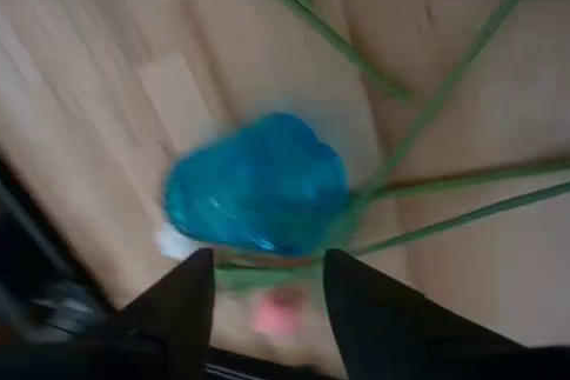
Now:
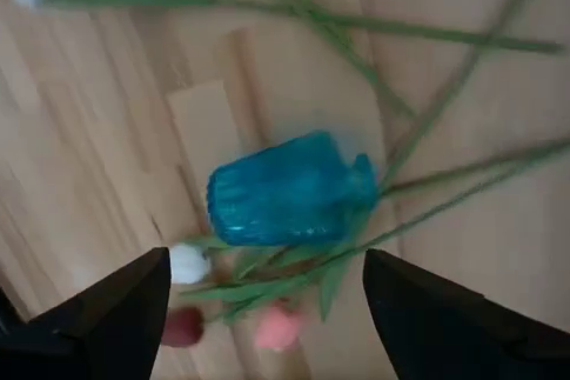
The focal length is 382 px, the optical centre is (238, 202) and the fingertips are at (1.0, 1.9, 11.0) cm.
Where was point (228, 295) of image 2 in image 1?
[229, 275]
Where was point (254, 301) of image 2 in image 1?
[253, 286]
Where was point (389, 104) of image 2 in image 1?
[376, 81]
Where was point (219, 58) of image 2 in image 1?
[173, 26]
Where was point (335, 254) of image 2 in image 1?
[317, 256]
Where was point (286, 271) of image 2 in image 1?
[276, 262]
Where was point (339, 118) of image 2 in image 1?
[316, 95]
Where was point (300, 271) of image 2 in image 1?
[285, 266]
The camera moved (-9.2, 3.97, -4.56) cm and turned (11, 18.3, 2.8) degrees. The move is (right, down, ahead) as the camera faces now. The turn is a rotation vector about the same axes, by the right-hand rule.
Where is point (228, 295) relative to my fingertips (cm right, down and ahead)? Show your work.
Same point in image 1: (229, 275)
Lens distortion: small
Corrected for the turn = (229, 275) rotated by (-11, -18.3, -2.8) degrees = (103, 366)
Shift in x = 103 − 228 = -125 px
Pixels from centre = 103 − 238 = -135 px
Depth = (focal length × move right − pixels from centre × move ahead) / shift = (382 × (-9.2) − (-135) × (-4.56)) / (-125) = (-3514.4 − 615.6) / (-125) = -4130 / (-125) = 33.0 cm
Right of the camera = (x − centre x) × depth / focal length = (228 − 238) × 33.0 / 382 = -0.9 cm
Down from the camera = (y − centre y) × depth / focal length = (295 − 202) × 33.0 / 382 = 8.0 cm
From the fingertips = (right, down, depth) − fingertips = (-0.9, 8.0, 33.0) − (1.0, 1.9, 11.0) = (-1.9, 6.1, 22.0) cm
Between the fingers? no
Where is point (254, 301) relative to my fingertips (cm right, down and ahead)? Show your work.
Same point in image 1: (253, 286)
Lens distortion: small
Corrected for the turn = (253, 286) rotated by (-11, -18.3, -2.8) degrees = (131, 375)
Shift in x = 131 − 254 = -123 px
Pixels from centre = 131 − 238 = -107 px
Depth = (focal length × move right − pixels from centre × move ahead) / shift = (382 × (-9.2) − (-107) × (-4.56)) / (-123) = (-3514.4 − 487.92) / (-123) = -4002.32 / (-123) = 32.5 cm
Right of the camera = (x − centre x) × depth / focal length = (254 − 238) × 32.5 / 382 = 1.4 cm
Down from the camera = (y − centre y) × depth / focal length = (301 − 202) × 32.5 / 382 = 8.4 cm
From the fingertips = (right, down, depth) − fingertips = (1.4, 8.4, 32.5) − (1.0, 1.9, 11.0) = (0.4, 6.5, 21.5) cm
Between the fingers? no
